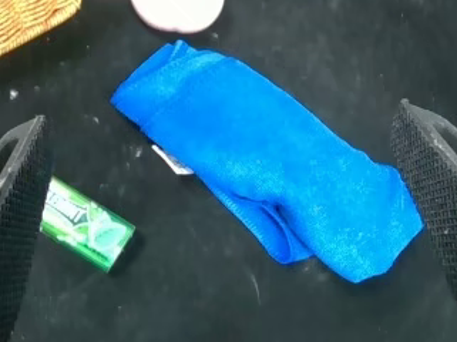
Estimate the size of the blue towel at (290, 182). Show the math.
Real size ≈ 19.8 cm
Opposite edges: (134, 73), (396, 257)
Apparent size = √((396 - 134)² + (257 - 73)²) = 320 px
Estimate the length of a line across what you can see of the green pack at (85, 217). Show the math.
Real size ≈ 2.8 cm
Opposite edges: (68, 245), (95, 202)
Apparent size = √((95 - 68)² + (245 - 202)²) = 51 px
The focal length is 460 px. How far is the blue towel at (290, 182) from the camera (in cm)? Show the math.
Distance from the camera = focal length × real size / apparent size = 460 × 19.8 / 320 = 28.5 cm
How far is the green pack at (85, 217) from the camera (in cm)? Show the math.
Distance from the camera = focal length × real size / apparent size = 460 × 2.8 / 51 = 25.3 cm
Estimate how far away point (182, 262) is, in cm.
28.8
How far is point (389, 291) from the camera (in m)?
0.309
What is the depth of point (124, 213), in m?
0.293
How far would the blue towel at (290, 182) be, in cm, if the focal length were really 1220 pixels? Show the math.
Distance from the camera = focal length × real size / apparent size = 1220 × 19.8 / 320 = 75.5 cm
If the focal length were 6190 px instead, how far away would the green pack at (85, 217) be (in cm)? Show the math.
Distance from the camera = focal length × real size / apparent size = 6190 × 2.8 / 51 = 339.8 cm
